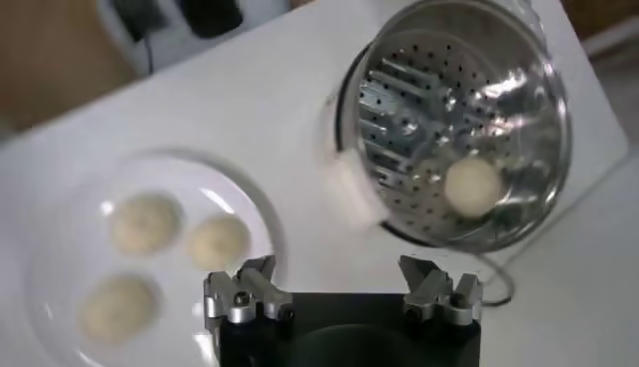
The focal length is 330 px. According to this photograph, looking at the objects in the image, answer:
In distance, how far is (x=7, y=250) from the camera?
1.351 ft

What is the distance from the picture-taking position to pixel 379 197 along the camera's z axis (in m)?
0.364

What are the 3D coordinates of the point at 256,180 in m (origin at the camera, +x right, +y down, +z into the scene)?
(-0.103, -0.008, 0.503)

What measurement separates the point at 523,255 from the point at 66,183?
2.490ft

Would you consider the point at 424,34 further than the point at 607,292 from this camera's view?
No

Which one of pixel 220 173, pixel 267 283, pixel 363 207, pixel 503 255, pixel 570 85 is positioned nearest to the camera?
pixel 267 283

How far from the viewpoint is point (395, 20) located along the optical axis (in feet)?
1.155

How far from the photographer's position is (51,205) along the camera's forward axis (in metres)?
0.429

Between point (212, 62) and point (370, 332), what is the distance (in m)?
0.488

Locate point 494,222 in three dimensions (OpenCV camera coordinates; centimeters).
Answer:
(20.8, 4.6, 39.4)

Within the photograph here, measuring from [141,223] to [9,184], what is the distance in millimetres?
166

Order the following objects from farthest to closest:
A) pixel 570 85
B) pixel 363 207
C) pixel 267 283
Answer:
pixel 570 85 > pixel 363 207 > pixel 267 283

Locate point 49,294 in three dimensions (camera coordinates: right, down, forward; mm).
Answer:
(-347, 139, 411)

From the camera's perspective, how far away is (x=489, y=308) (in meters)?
0.576

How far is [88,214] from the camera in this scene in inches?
16.94

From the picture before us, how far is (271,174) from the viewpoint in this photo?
0.510m

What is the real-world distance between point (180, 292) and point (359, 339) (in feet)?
1.307

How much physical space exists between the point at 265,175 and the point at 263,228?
87 millimetres

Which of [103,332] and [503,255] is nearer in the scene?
[103,332]

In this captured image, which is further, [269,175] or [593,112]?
[593,112]

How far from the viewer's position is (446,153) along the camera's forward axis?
17.15 inches

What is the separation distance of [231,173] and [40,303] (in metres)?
0.288

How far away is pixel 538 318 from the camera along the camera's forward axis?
1.959 feet
